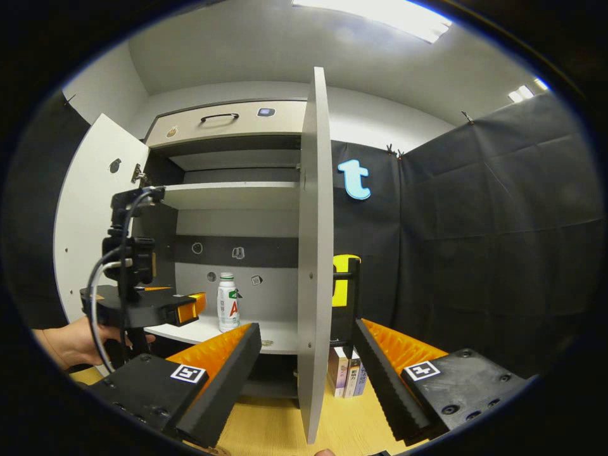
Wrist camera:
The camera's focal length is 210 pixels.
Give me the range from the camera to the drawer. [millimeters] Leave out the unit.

400

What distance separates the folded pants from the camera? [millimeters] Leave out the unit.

Not found

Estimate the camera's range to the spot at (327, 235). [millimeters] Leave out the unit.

174

